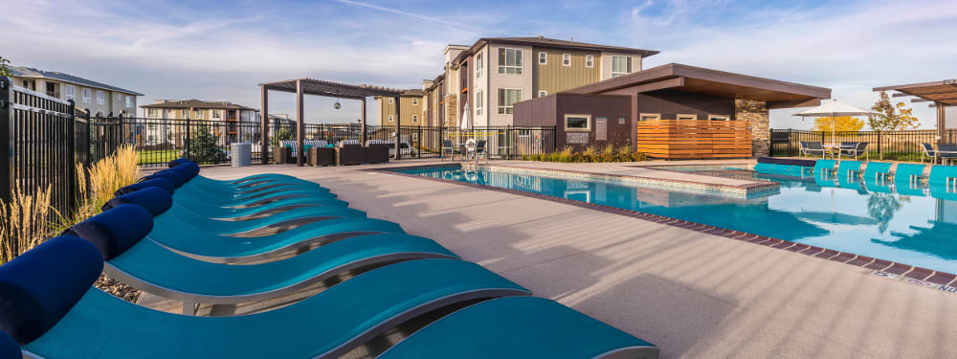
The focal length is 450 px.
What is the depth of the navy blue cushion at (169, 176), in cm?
388.8
